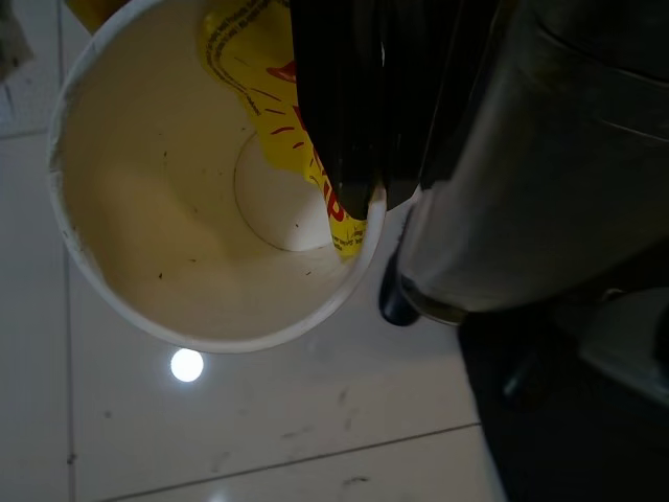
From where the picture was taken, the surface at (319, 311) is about 97 millimetres away.
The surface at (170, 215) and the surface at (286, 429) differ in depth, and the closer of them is the surface at (170, 215).
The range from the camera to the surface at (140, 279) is 113 millimetres.
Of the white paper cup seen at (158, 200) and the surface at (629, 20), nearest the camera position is the surface at (629, 20).
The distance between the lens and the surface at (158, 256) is 126 millimetres.
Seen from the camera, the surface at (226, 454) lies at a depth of 572 millimetres.
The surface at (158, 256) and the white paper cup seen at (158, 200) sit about 20 millimetres from each other.
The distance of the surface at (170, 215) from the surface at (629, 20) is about 129 millimetres.
